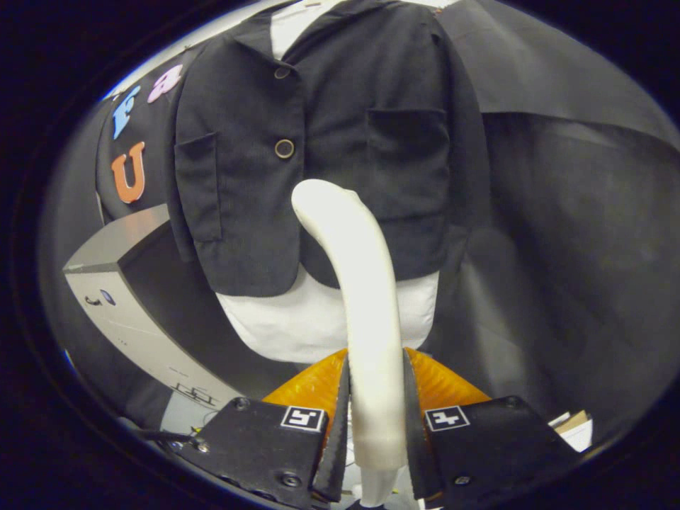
<question>Is the point at (249, 181) set back farther from the camera than the steamer at (365, 297)?</question>
<answer>Yes.</answer>
<question>i need the depth for the point at (288, 308)
In centimetres, please. Reply in plain English.</question>
<answer>30.6 cm, roughly.</answer>
<question>Is the point at (287, 113) farther from the camera than the point at (355, 285)?</question>
<answer>Yes.</answer>
<question>Please tell me the depth of the point at (511, 163) as seen from the camera. In centimetres, please. Reply in plain English.</question>
<answer>It's roughly 36.1 cm from the lens.</answer>
<question>Quick one: depth of the point at (477, 306)? In centimetres, please. Reply in plain English.</question>
<answer>Somewhere near 72.5 cm.</answer>
